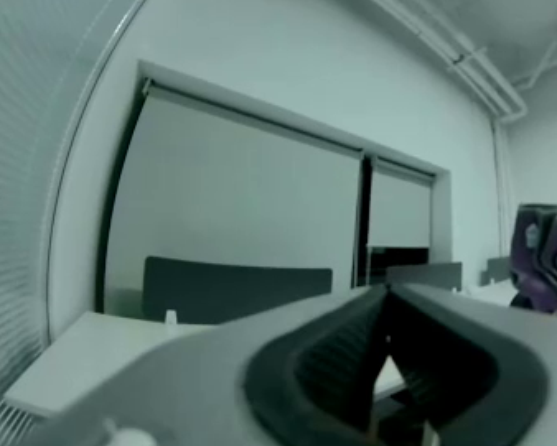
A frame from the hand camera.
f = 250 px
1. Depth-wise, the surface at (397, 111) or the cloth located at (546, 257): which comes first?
The cloth located at (546, 257), by the look of it.
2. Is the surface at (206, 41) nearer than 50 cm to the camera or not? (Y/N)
N
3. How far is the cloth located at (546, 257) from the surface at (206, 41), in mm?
Close to 1463 mm.
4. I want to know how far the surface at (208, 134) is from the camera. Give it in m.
The surface at (208, 134) sits about 1.254 m away.
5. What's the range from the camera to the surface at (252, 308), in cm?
I'd estimate 113.7 cm.
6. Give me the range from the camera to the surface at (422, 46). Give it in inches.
It's roughly 64.2 in from the lens.
